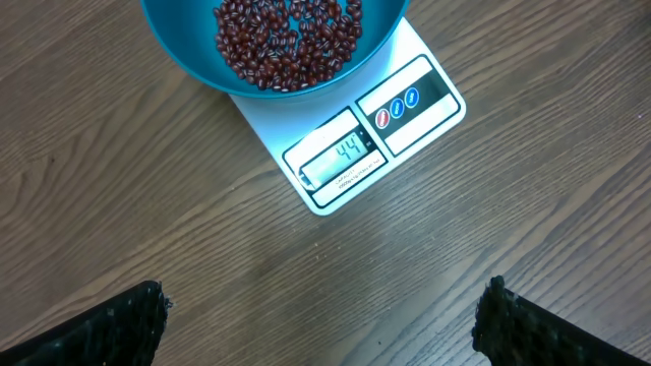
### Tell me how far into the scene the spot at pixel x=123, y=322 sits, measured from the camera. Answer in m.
0.077 m

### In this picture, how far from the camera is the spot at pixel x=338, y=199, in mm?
268 mm

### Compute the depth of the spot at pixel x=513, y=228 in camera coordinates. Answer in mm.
272 mm

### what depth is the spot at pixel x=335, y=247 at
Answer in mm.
281 mm

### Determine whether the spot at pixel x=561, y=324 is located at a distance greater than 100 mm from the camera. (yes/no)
no

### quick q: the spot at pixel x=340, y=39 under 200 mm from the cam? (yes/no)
no

